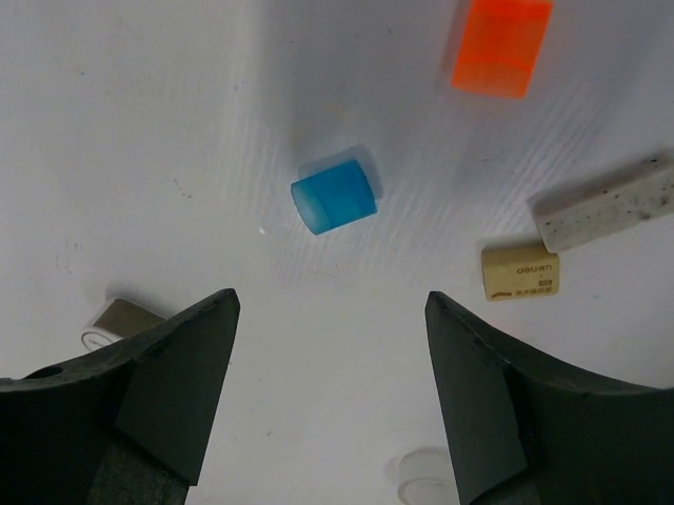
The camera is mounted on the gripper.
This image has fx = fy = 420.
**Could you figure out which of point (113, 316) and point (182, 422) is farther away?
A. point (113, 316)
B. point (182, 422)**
A.

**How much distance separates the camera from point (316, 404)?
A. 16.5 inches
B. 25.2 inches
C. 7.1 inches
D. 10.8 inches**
D.

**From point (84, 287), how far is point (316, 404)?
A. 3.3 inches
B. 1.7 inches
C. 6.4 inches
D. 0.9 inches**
C.

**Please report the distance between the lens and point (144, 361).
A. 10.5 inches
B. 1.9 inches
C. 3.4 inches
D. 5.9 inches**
C.

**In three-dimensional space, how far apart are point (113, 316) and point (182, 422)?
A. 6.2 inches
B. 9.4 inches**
A.

